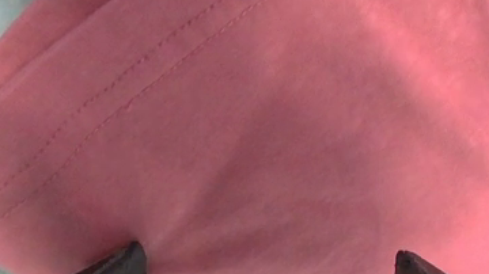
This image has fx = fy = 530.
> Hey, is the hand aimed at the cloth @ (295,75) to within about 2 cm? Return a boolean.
False
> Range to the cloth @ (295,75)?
14.0 cm.
